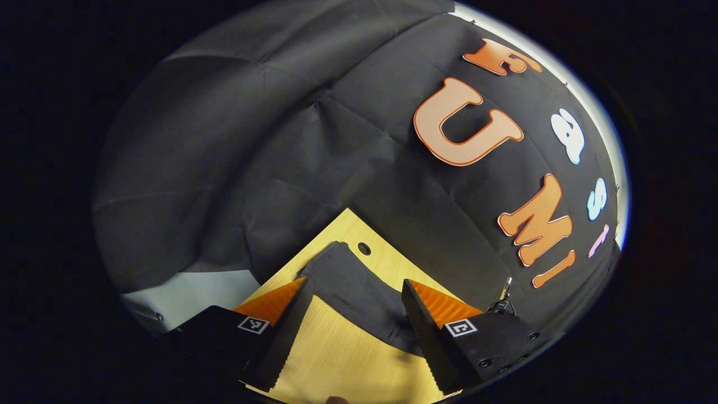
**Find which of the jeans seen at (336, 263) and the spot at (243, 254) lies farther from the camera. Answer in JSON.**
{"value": "spot at (243, 254)"}

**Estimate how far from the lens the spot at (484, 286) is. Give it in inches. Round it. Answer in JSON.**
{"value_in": 24}

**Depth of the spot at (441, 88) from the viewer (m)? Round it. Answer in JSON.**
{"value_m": 0.44}

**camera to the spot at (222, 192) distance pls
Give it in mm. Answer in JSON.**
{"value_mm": 510}

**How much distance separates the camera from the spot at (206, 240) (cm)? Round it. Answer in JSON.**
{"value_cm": 58}

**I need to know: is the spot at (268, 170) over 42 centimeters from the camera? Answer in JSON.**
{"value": true}

